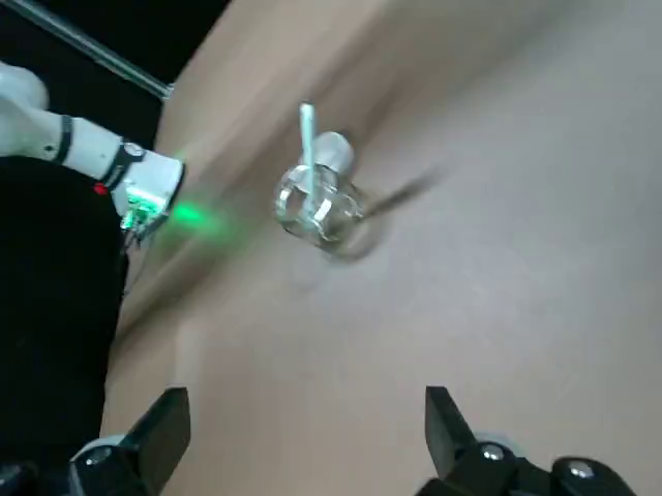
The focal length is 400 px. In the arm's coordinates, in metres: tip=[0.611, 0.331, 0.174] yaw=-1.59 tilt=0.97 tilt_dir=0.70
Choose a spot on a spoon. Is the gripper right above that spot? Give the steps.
Spoon: pixel (306, 135)
Going straight down, the gripper lands at: (504, 430)
Error right in the picture ~ -0.089 m
Error up in the picture ~ 0.262 m
Picture right, in the arm's axes = (cos(yaw), sin(yaw)) = (cos(-1.59), sin(-1.59)) = (-0.019, -1.000)
Picture up, in the arm's axes = (-sin(yaw), cos(yaw)) = (1.000, -0.019)
Move = error right * picture right + error up * picture up = -0.089 * (-0.019, -1.000) + 0.262 * (1.000, -0.019) = (0.264, 0.084) m
Target = tip + move = (0.611, 0.331) + (0.264, 0.084) = (0.875, 0.415) m
Length of the move = sqrt(0.264**2 + 0.084**2) = 0.277 m
Lined up (within 0.02 m)? 0.277 >= 0.02, so no
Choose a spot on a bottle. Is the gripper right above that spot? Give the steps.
Bottle: pixel (316, 211)
Going straight down, the gripper lands at: (504, 430)
Error right in the picture ~ -0.123 m
Error up in the picture ~ 0.213 m
Picture right, in the arm's axes = (cos(yaw), sin(yaw)) = (cos(-1.59), sin(-1.59)) = (-0.019, -1.000)
Picture up, in the arm's axes = (-sin(yaw), cos(yaw)) = (1.000, -0.019)
Move = error right * picture right + error up * picture up = -0.123 * (-0.019, -1.000) + 0.213 * (1.000, -0.019) = (0.215, 0.119) m
Target = tip + move = (0.611, 0.331) + (0.215, 0.119) = (0.826, 0.450) m
Length of the move = sqrt(0.215**2 + 0.119**2) = 0.246 m
Lined up (within 0.02 m)? 0.246 >= 0.02, so no
